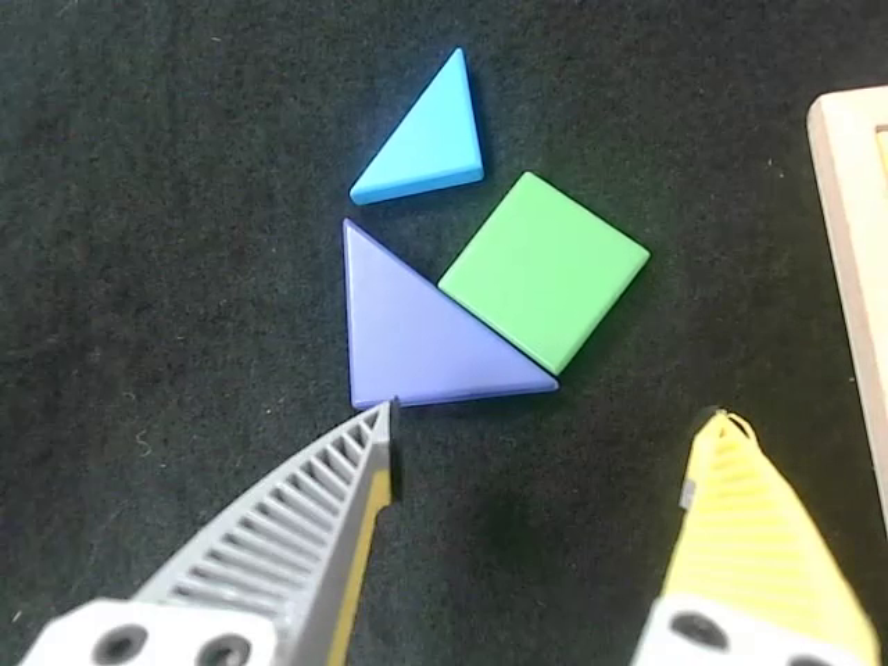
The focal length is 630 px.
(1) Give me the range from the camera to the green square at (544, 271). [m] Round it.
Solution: 0.14 m
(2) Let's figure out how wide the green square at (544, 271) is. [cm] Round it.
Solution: 3 cm
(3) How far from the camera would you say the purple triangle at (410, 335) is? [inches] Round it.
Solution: 6 in
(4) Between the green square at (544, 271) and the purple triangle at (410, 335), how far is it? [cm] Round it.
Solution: 3 cm
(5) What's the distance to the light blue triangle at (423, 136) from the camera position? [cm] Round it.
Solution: 15 cm
